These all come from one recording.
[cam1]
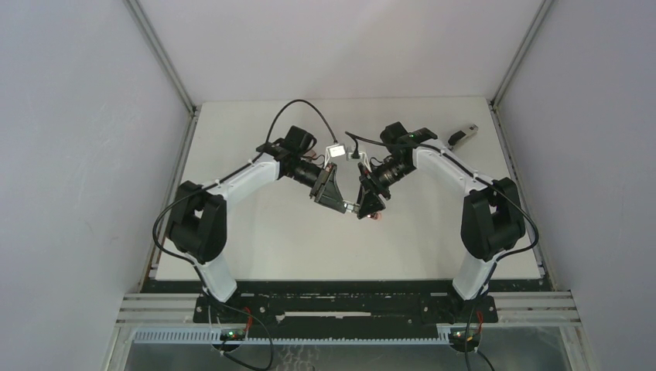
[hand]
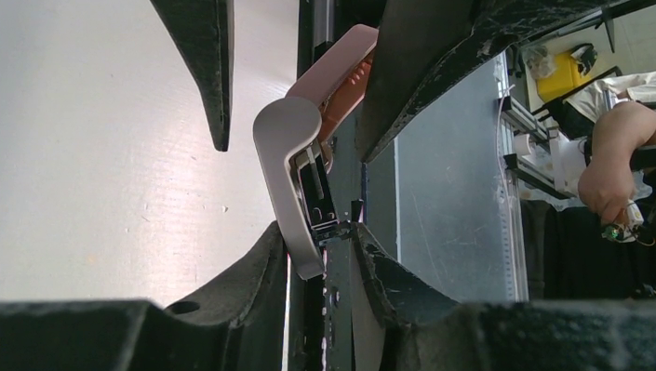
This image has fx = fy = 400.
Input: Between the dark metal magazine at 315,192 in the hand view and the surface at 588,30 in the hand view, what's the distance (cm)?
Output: Straight line: 476.8 cm.
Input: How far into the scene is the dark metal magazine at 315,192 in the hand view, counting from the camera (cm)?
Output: Roughly 14.0 cm from the viewpoint.
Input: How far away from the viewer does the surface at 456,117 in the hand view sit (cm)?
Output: Its depth is about 65.3 cm.
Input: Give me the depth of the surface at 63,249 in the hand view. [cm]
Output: Looks like 22.8 cm.
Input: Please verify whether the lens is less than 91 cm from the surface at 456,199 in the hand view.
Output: Yep.
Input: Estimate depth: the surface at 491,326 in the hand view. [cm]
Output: Approximately 3.3 cm.
